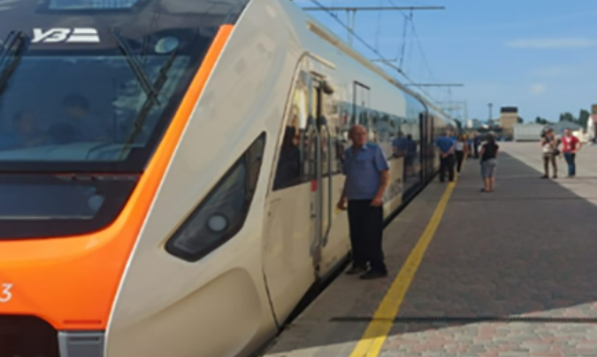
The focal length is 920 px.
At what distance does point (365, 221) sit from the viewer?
28.2 ft

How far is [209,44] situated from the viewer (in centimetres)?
549

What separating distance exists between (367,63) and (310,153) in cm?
521

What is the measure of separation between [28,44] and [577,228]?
925 centimetres

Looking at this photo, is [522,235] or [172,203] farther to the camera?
[522,235]

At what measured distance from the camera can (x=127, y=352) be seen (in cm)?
426

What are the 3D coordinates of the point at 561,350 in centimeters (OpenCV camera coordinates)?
(164, 108, 578)

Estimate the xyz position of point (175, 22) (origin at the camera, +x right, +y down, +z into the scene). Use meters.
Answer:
(-0.76, -0.97, 5.62)

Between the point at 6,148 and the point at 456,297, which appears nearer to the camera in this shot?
the point at 6,148

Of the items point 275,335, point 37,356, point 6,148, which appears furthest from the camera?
point 275,335

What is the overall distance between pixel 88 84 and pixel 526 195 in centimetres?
1558

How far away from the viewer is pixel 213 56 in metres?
5.41

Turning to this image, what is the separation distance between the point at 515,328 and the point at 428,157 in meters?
20.4

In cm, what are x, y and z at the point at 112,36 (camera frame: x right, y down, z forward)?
(-114, -87, 557)

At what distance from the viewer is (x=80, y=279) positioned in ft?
14.0

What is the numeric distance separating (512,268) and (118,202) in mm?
5489

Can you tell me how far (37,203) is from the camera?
185 inches

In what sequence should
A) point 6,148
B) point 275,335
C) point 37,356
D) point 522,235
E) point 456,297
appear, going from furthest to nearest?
point 522,235 → point 456,297 → point 275,335 → point 6,148 → point 37,356

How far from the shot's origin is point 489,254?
1024 centimetres

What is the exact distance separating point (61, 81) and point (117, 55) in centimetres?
37

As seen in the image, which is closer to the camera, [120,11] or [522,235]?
[120,11]

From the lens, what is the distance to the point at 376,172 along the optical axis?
840cm

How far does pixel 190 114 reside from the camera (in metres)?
5.08
